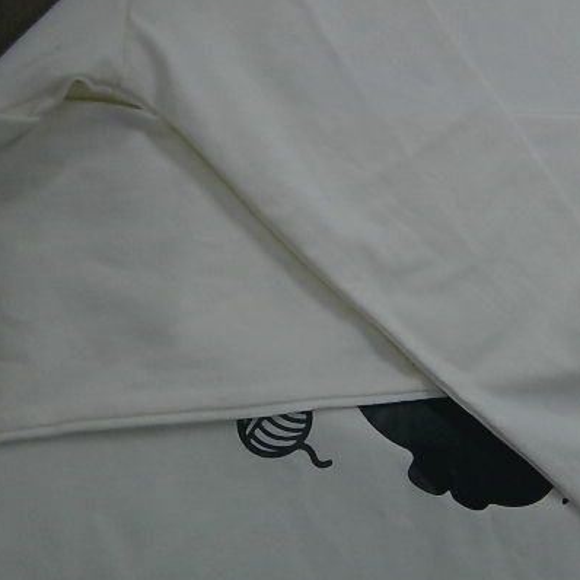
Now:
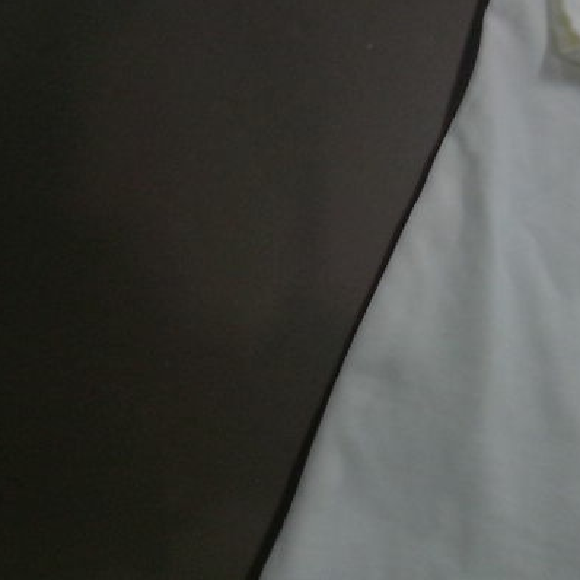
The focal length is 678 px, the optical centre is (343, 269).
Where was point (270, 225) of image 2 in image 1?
out of view
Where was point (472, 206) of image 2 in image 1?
out of view
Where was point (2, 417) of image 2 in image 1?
out of view
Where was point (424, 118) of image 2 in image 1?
out of view
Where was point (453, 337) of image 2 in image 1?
out of view
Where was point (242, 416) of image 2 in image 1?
out of view
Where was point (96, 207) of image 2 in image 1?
out of view
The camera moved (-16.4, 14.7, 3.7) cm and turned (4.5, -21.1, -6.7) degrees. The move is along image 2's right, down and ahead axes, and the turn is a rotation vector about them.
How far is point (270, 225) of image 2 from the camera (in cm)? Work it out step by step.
Match in image 1: out of view, so can't triangulate
Depth ≈ 18.3 cm
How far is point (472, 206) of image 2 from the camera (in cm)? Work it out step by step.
Match in image 1: out of view, so can't triangulate
Depth ≈ 19.5 cm
